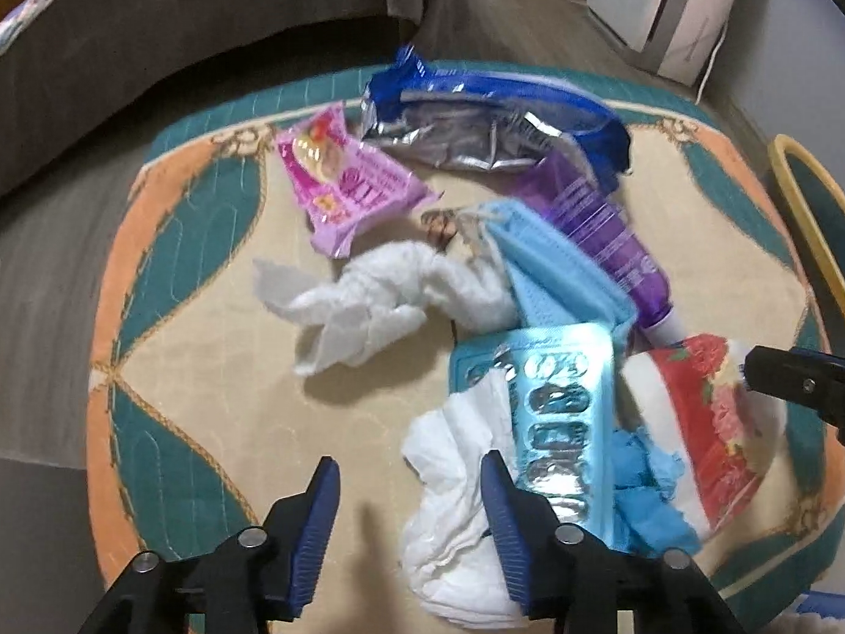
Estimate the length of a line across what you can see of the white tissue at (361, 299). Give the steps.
True span ≈ 9.3 cm
Opposite edges: (282, 317), (503, 269)
Span in pixels = √((503 − 282)² + (317 − 269)²) = 226 px
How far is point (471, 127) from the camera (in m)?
0.173
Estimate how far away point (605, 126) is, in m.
0.144
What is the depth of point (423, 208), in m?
0.187
